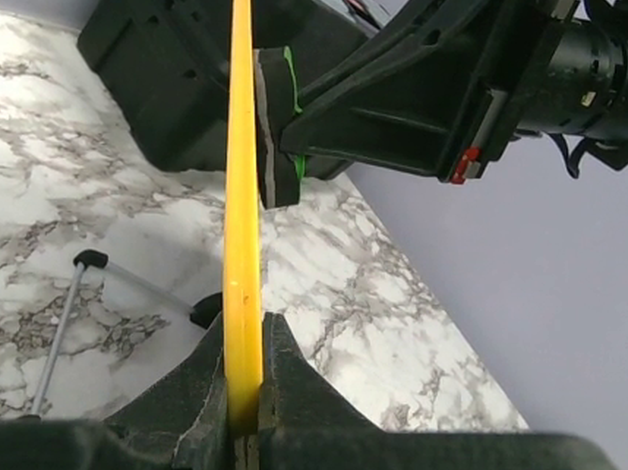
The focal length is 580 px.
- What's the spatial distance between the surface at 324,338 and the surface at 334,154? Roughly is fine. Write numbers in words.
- Thirty-two centimetres.
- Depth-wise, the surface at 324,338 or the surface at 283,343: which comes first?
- The surface at 283,343.
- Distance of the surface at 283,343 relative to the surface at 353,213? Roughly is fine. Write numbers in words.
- Seventy-four centimetres.
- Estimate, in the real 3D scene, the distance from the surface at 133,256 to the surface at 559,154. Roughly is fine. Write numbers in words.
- Sixty-four centimetres.
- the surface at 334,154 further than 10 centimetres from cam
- Yes.
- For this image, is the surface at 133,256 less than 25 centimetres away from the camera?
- No.
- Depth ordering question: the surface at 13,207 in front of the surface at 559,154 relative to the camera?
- Yes.
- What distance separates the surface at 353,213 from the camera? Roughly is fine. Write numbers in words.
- Eighty-six centimetres.
